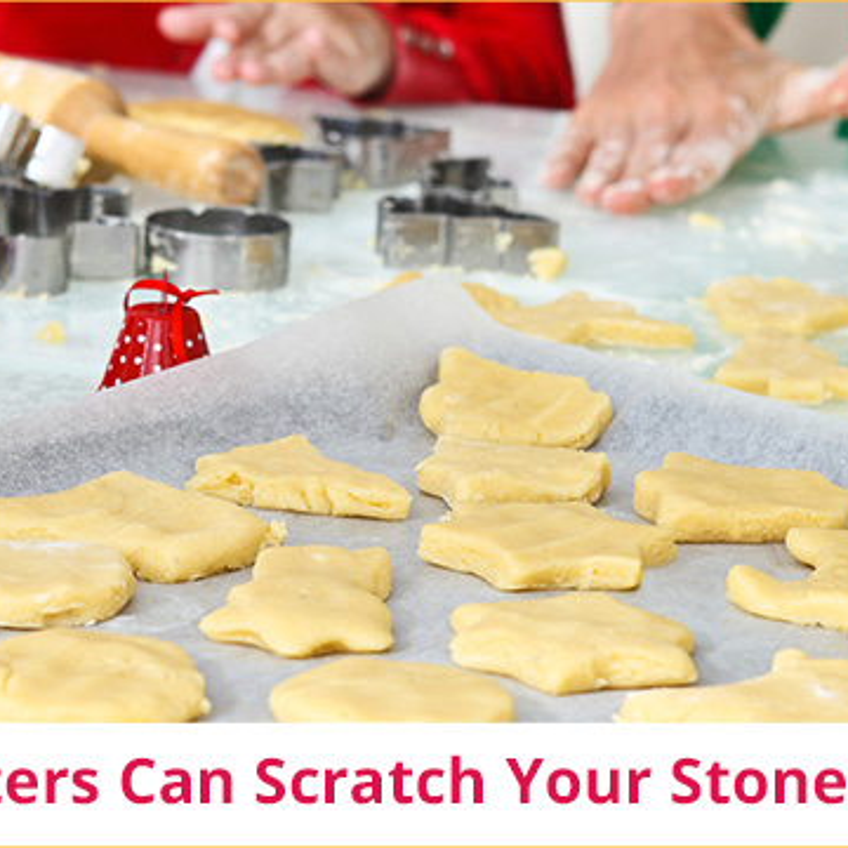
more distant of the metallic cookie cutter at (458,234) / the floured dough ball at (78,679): The metallic cookie cutter
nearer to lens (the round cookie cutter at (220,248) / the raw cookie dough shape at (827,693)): The raw cookie dough shape
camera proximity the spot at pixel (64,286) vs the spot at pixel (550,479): The spot at pixel (550,479)
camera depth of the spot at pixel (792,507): 75 cm
